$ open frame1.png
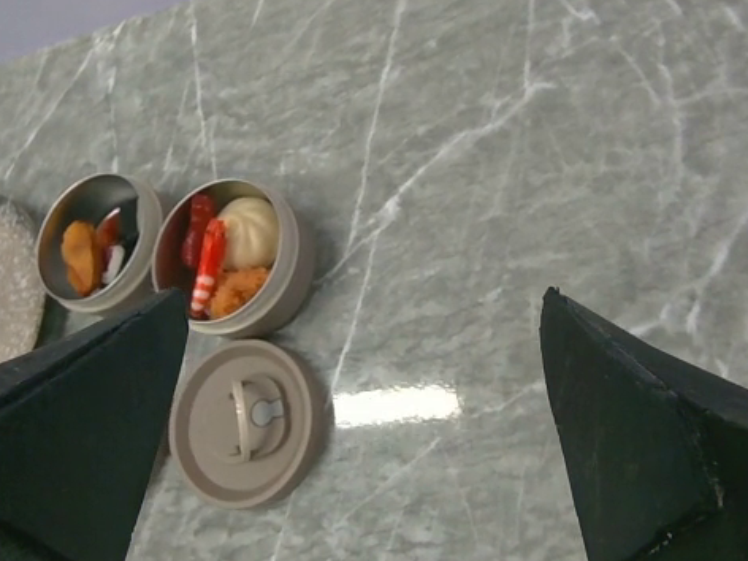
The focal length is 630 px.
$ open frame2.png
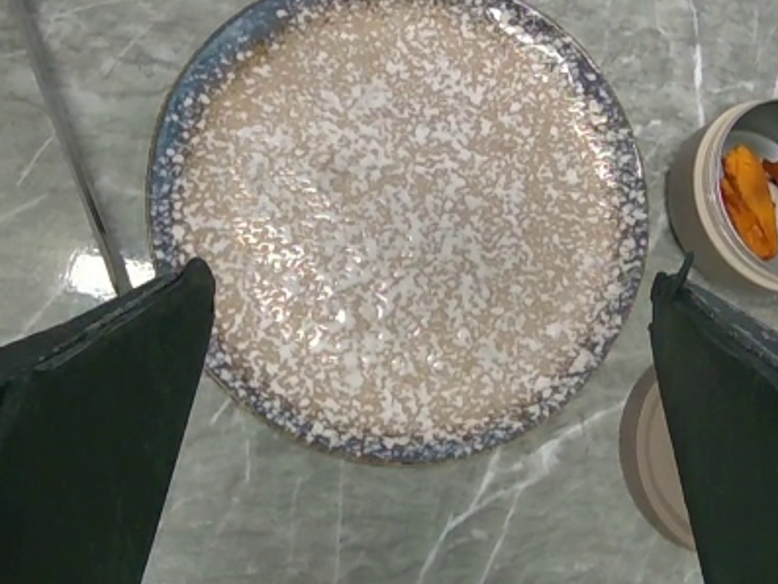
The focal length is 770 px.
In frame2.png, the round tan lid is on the right.
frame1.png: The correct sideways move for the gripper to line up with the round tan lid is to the left.
